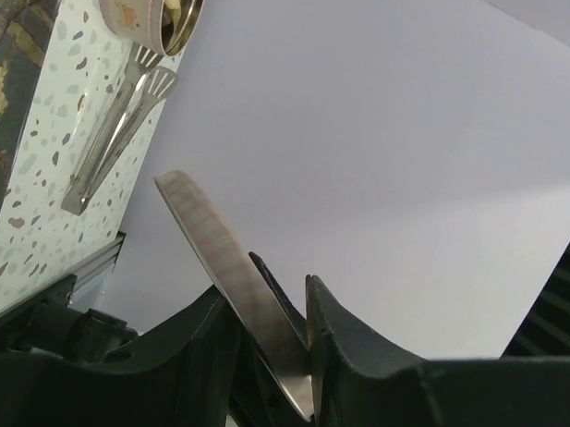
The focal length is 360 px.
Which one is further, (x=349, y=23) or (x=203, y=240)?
(x=349, y=23)

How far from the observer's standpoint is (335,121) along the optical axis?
749mm

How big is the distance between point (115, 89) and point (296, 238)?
449 mm

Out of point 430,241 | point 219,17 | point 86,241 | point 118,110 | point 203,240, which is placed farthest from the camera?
point 430,241

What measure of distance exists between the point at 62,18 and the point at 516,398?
0.43 m

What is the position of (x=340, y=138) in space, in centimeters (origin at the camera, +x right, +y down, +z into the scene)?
(11.6, -15.7, 75.5)

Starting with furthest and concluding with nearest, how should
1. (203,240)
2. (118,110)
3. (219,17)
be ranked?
(219,17)
(118,110)
(203,240)

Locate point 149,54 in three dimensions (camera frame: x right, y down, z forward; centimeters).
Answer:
(-18.2, -21.4, 48.6)

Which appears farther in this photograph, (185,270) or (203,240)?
(185,270)

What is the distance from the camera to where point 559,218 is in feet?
2.53

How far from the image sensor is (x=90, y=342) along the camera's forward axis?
1.570ft

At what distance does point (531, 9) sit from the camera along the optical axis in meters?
0.68

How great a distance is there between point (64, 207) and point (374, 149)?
1.840 feet

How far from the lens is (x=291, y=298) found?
2.671 feet

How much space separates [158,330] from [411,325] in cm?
83.7

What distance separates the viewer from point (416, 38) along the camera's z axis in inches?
28.16

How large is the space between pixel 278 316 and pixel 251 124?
677mm

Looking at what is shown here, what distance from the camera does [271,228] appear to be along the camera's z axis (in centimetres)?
78.5

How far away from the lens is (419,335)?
828 mm

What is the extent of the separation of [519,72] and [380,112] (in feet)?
0.93

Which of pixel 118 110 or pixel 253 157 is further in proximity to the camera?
pixel 253 157

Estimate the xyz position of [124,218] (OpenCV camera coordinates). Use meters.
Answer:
(-0.347, 0.011, 0.780)

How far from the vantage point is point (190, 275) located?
32.23 inches
